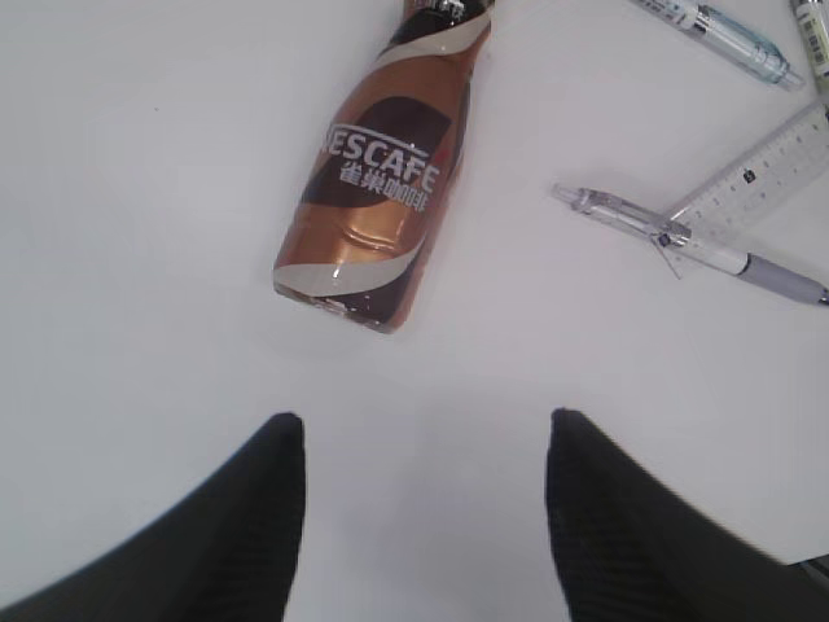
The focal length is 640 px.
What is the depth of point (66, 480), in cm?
28.2
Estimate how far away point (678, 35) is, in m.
0.306
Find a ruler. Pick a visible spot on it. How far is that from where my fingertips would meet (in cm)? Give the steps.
Where the fingertips would meet: at (427, 457), depth: about 12.0 cm
Ruler: at (790, 158), depth: about 29.9 cm
Forward = object depth - fingertip depth = 29.9 - 12.0 = 17.9 cm
Right of the fingertips: about 17.2 cm
Down from the fingertips: about -9.2 cm
Distance = sqrt(forward^2 + right^2 + down^2) = sqrt(17.9^2 + 17.2^2 + (-9.2)^2) = 26.5 cm
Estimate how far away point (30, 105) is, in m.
0.283
